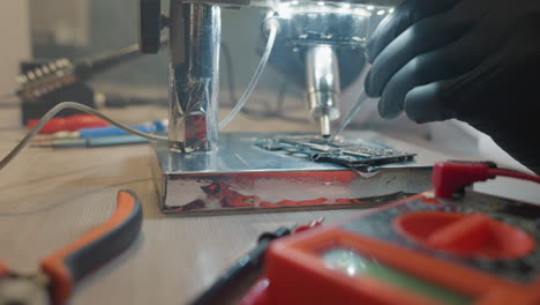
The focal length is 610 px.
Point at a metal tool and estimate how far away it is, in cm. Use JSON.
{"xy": [350, 116], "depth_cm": 44.6}
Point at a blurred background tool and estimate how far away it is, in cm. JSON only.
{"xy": [68, 82], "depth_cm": 62.3}
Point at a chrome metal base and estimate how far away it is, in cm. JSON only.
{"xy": [270, 179], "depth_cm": 34.6}
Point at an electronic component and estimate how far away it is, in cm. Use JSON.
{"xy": [337, 151], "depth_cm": 38.6}
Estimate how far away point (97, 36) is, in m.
0.81
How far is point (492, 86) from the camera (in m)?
0.34
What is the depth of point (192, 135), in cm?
39.5
